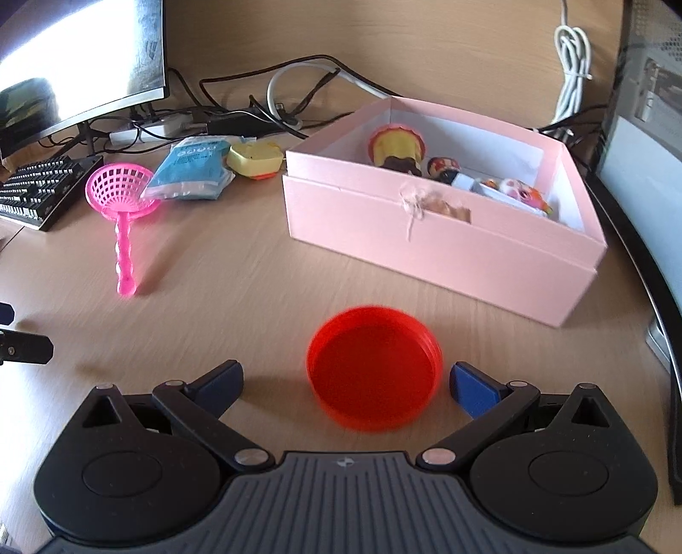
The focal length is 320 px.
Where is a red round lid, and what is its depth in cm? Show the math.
Location: (374, 368)
Edges: (306, 369), (443, 369)
Size in pixels = 443 - 306 = 137 px
Actual size ~ 6.3 cm
Distance from the camera = focal length * actual size / size in pixels = 320 * 6.3 / 137 = 14.7 cm
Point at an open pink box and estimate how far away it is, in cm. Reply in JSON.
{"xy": [443, 232], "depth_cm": 16.5}
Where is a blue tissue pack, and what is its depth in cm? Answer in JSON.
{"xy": [189, 172], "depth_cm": 23.8}
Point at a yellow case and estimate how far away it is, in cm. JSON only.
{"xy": [255, 160], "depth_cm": 26.1}
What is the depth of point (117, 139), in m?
0.43
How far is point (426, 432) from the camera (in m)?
0.13
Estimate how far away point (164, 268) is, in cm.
20.6
